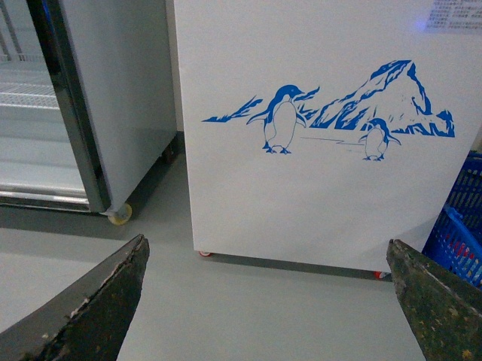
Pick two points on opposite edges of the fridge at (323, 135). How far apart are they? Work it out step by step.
Physical span ≈ 49.1 cm
Opposite edges: (185, 135), (475, 135)
Apparent span = 475 − 185 = 290 px
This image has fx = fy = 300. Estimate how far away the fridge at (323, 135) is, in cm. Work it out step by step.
Distance = focal length × physical span ÷ apparent span = 300 × 49.1 ÷ 290 = 50.8 cm
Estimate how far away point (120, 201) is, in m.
0.77
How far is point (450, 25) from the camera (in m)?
0.42
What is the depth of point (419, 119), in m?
0.49
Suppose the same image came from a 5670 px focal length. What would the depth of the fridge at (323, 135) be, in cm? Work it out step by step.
Distance = focal length × physical span ÷ apparent span = 5670 × 49.1 ÷ 290 = 960.0 cm
